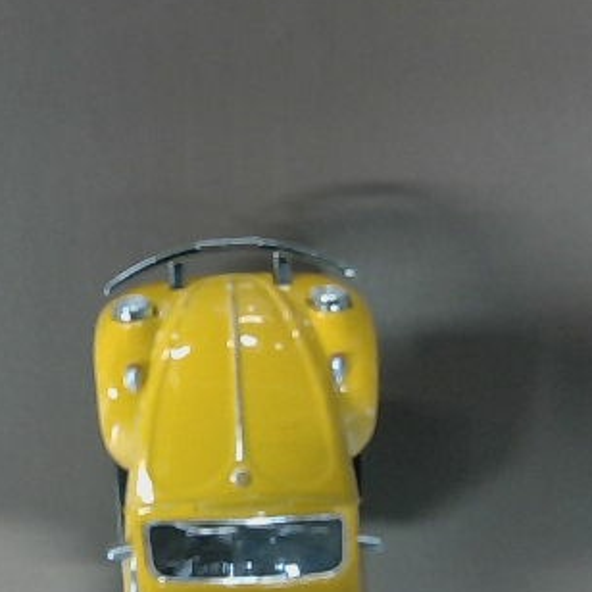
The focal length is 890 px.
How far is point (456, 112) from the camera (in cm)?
17.8
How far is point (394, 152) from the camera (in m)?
0.181
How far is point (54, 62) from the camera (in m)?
0.180
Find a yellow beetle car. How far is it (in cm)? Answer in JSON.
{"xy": [235, 377], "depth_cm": 14.2}
